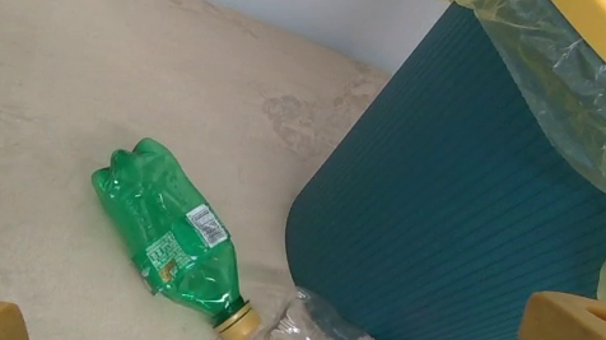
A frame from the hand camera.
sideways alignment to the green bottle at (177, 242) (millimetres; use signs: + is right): -64
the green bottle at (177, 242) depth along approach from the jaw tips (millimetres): 214
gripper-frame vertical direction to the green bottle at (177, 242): down
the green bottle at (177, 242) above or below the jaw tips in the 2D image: above
